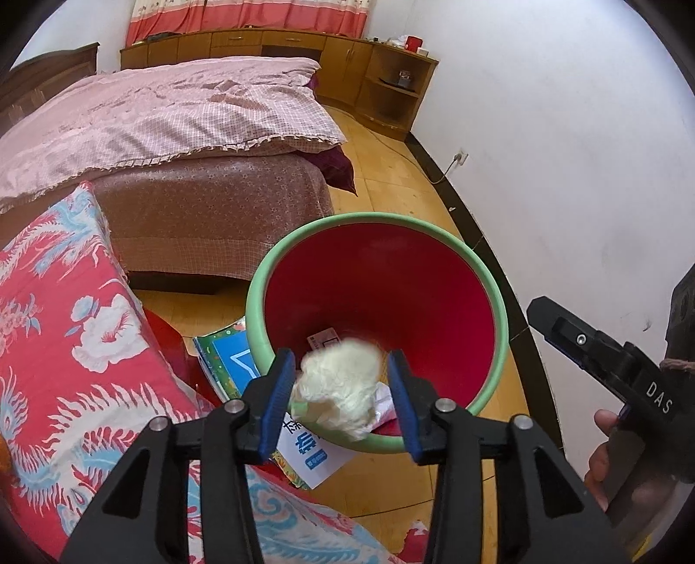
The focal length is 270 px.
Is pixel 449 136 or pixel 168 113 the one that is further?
pixel 449 136

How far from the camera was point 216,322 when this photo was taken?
0.711m

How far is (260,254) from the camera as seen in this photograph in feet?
1.981

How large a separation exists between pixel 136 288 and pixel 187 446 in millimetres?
886

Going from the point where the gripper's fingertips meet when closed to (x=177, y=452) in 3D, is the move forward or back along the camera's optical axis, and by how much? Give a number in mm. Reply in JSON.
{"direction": "back", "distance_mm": 71}

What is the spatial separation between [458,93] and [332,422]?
71.92 inches

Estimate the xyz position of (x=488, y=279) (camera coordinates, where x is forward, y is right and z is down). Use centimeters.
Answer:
(25.3, 15.1, -0.8)

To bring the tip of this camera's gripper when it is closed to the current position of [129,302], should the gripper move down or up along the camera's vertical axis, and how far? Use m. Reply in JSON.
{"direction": "up", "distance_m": 0.023}

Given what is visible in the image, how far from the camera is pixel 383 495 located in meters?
0.510

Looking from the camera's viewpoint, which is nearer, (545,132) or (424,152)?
(545,132)

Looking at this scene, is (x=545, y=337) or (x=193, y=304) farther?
(x=193, y=304)

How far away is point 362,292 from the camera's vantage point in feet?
1.221

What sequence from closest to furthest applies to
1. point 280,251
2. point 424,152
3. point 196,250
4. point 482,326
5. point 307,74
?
point 280,251, point 482,326, point 196,250, point 307,74, point 424,152

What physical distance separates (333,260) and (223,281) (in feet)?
1.895

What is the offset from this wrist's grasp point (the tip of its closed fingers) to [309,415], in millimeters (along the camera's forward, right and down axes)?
(19, -21, 44)

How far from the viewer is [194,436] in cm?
6.4

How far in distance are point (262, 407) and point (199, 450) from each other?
2.6 centimetres

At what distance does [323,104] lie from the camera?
216.5 centimetres

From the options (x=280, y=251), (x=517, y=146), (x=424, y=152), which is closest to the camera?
(x=280, y=251)

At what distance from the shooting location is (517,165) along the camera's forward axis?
89.8 centimetres

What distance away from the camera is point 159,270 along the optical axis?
590 millimetres

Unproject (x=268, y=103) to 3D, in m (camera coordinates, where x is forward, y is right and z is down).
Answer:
(0.460, -0.163, -0.397)

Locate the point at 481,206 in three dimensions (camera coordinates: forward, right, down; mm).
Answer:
(1152, 679, -398)

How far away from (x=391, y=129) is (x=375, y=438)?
7.455ft

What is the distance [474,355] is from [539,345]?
32.21 inches

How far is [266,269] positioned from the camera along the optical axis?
214mm

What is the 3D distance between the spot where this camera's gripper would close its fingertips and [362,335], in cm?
31.4
